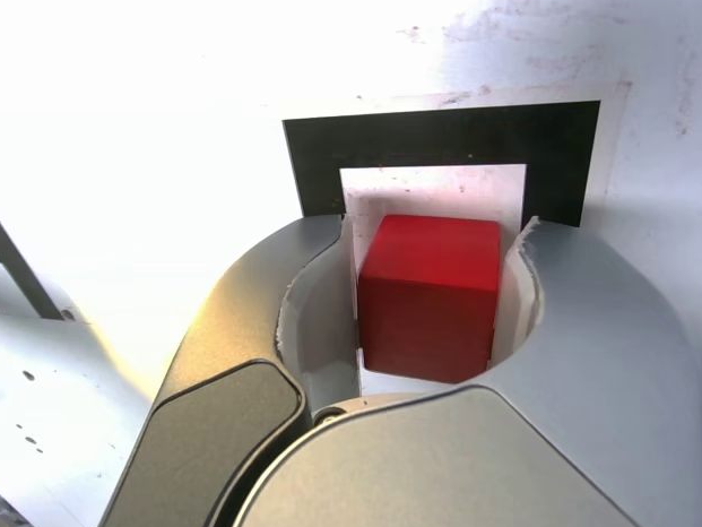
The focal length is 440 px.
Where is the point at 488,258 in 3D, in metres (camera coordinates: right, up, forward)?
(0.040, 0.001, 0.128)

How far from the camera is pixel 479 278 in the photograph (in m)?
0.122

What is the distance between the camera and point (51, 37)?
0.156 meters

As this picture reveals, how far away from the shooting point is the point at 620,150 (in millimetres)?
128

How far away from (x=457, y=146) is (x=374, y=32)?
42mm

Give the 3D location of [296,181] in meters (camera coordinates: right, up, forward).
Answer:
(-0.020, 0.030, 0.163)

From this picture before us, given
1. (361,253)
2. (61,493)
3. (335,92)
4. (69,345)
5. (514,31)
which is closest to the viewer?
(514,31)

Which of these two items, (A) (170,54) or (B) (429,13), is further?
(A) (170,54)

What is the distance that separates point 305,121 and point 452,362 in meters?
0.092

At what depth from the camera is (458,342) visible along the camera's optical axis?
12.8 cm

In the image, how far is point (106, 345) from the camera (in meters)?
0.264

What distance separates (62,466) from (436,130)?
46.0 cm

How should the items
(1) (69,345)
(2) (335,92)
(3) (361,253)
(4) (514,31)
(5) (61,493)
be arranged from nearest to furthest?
(4) (514,31)
(2) (335,92)
(3) (361,253)
(1) (69,345)
(5) (61,493)

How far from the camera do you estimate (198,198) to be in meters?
0.180

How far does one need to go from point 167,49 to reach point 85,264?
130 mm

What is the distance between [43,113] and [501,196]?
0.182m

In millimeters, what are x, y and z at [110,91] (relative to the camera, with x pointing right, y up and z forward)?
(-90, 64, 162)

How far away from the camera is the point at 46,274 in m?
0.238

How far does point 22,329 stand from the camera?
0.280 meters

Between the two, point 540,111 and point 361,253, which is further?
point 361,253

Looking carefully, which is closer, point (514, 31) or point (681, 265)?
point (514, 31)

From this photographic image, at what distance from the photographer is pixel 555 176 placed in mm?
137

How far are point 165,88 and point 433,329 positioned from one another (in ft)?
0.408
